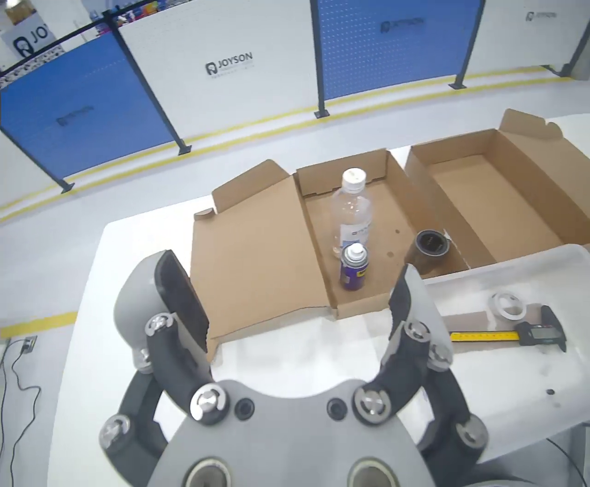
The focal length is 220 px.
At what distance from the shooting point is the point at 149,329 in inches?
3.29

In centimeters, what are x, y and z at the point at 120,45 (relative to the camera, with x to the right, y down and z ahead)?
(-132.3, -160.5, 154.1)

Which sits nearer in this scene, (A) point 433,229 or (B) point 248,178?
(A) point 433,229

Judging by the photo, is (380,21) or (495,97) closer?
(380,21)

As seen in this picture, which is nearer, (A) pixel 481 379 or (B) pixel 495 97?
(A) pixel 481 379

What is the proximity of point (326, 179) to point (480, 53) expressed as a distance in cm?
288.4

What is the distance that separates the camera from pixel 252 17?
1559 millimetres

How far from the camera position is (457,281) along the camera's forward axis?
0.974 feet

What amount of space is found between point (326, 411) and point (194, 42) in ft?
7.996

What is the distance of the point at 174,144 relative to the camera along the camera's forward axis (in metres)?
2.285

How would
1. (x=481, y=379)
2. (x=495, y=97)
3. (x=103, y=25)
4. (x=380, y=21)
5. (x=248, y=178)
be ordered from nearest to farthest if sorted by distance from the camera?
(x=481, y=379) < (x=248, y=178) < (x=103, y=25) < (x=380, y=21) < (x=495, y=97)

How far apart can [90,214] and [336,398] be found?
2775 millimetres

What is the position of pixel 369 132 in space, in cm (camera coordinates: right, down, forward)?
(70.0, -107.3, 192.8)

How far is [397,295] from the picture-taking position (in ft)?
0.375

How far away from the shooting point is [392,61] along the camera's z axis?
1943 mm

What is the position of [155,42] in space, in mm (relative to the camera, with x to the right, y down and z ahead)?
(-1052, -1636, 1579)

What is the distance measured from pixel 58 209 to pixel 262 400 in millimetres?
3283

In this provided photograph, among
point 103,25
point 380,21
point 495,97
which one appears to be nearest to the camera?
point 103,25

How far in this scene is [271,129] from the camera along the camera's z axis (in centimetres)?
219.3

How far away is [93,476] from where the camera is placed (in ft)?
1.003

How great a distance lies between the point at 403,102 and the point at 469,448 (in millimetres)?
2767

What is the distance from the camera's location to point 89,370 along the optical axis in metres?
0.398

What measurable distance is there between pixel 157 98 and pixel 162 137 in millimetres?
375
